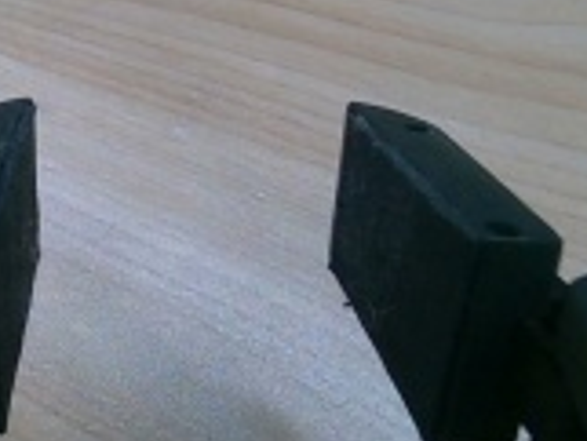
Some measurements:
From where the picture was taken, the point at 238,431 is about 12.9 centimetres away.
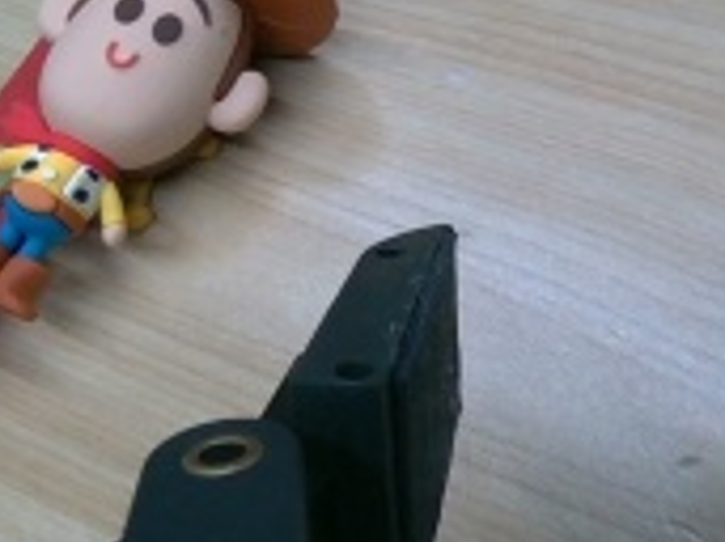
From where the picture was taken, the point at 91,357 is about 14.9 centimetres away.
